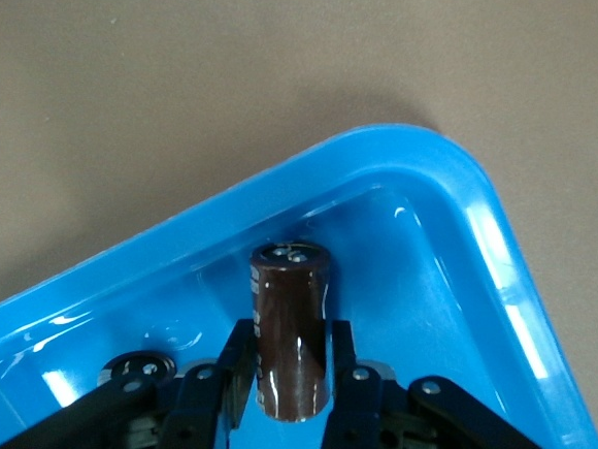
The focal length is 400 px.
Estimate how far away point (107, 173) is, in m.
0.165
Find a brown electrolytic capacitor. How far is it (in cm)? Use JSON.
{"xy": [289, 329], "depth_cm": 13.8}
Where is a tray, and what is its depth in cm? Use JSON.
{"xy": [479, 212], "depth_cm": 12.1}
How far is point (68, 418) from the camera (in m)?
0.095
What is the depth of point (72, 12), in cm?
15.2
